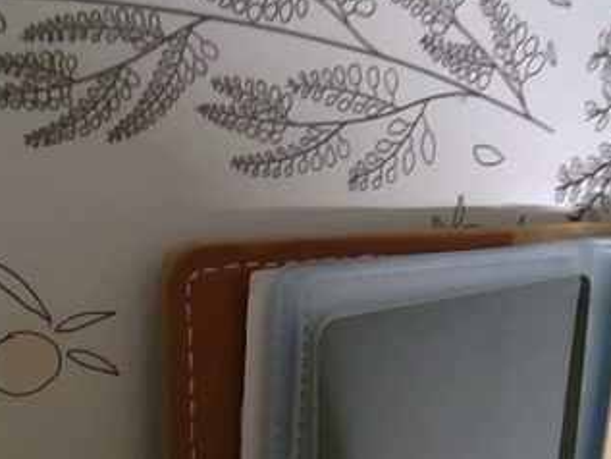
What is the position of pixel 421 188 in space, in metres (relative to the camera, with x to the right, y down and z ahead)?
(0.017, -0.006, 0.114)

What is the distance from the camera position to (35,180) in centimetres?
8.3

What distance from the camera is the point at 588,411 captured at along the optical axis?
12.5 centimetres

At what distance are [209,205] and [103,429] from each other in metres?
0.031

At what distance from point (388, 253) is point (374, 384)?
0.020 m

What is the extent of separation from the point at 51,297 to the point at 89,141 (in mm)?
18

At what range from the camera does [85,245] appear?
0.087 m

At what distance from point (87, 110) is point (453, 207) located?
5.8cm

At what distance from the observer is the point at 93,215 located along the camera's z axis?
0.286 ft

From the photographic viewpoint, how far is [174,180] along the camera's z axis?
0.302ft

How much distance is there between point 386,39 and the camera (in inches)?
4.23

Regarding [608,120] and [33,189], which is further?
[608,120]

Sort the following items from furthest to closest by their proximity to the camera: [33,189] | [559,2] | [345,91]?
[559,2]
[345,91]
[33,189]

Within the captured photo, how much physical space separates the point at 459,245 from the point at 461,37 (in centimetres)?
3.1

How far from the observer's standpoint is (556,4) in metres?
0.125

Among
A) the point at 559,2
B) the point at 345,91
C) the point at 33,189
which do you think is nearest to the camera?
the point at 33,189

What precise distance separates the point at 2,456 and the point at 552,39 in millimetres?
102

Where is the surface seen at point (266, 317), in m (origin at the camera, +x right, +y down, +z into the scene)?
(-0.005, 0.011, 0.090)

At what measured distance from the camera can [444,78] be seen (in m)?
0.114

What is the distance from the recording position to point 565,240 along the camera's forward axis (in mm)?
129

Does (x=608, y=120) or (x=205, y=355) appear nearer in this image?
(x=205, y=355)

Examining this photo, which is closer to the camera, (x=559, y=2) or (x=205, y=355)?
(x=205, y=355)

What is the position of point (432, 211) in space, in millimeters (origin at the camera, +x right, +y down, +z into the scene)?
(19, -3, 116)
